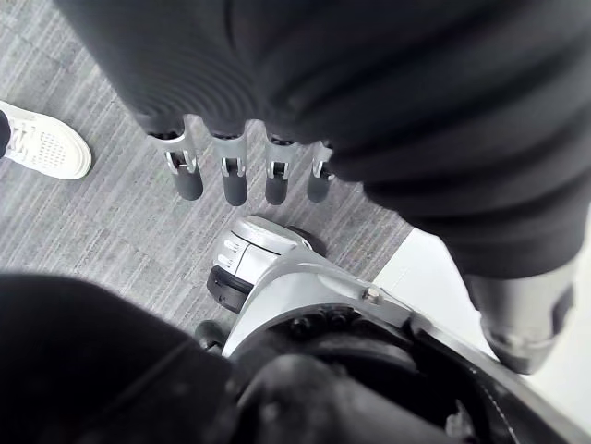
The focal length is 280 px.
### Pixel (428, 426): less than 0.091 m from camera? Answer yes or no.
yes

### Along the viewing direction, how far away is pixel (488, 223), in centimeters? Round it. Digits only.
7

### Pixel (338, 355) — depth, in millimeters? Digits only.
93

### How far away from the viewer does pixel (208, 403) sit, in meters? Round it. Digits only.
0.06

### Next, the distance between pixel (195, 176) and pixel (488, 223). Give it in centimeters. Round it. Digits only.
14

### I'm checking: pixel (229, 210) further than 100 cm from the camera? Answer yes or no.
no

